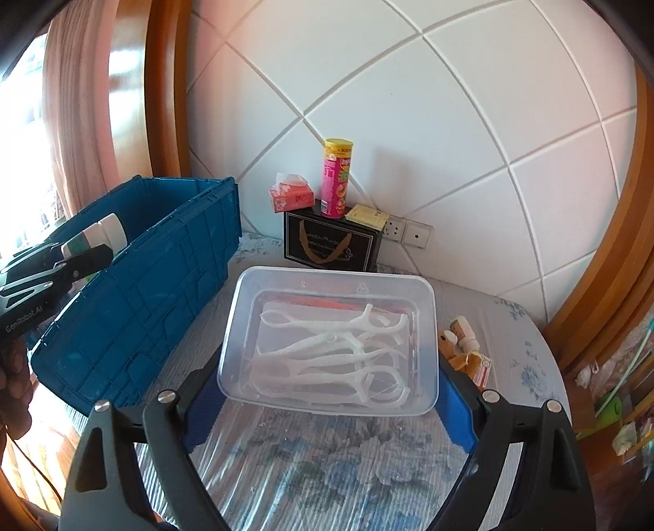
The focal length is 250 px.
- Point to a pink can, then give the depth in meters. If something is missing from the image, reply 'null'.
- (335,180), 0.60 m
- Where in the image can you see a tissue pack? If something is missing from the image, reply 'null'.
- (290,196)
- does point (397,233) exceed 2 m in distance from the camera
- No
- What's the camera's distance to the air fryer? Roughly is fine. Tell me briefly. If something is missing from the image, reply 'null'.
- null
- I'd like to know the distance between point (527,237) and the black gift box @ (331,245). Roughly is fine. Tell me briefly. If something is missing from the image, reply 'null'.
- roughly 0.63 m
- Can you see the small bottle?
- Yes
